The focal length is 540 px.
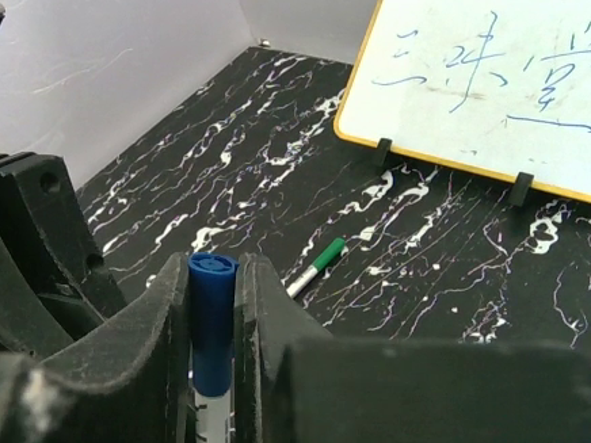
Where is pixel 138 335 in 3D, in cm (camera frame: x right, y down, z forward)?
(-2.5, 1.8, 8.5)

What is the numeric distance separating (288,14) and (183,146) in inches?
10.79

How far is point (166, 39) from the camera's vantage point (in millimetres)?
807

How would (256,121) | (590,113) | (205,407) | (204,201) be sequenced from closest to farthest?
(205,407)
(590,113)
(204,201)
(256,121)

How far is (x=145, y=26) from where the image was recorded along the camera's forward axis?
77.3cm

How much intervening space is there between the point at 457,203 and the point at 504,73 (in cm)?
13.6

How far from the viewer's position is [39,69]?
0.684 meters

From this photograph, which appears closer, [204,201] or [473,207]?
[473,207]

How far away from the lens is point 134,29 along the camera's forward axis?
0.761 meters

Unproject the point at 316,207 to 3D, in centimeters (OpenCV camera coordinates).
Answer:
(2.2, -1.5, 59.6)

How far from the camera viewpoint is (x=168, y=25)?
31.53 inches

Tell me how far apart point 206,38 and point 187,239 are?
40.5 centimetres

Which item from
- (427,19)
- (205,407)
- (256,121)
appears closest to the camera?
(205,407)

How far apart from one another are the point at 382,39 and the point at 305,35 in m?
0.244

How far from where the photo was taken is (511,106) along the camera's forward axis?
52.8 cm

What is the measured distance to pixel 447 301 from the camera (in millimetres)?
477

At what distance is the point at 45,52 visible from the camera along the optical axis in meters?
0.680

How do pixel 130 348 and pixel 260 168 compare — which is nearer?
pixel 130 348

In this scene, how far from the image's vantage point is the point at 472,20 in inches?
22.21

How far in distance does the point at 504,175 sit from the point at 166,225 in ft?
1.244

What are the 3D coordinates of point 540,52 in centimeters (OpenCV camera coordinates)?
(23.3, -16.2, 52.3)

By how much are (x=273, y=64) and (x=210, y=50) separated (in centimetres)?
11.8

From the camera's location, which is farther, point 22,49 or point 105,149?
point 105,149
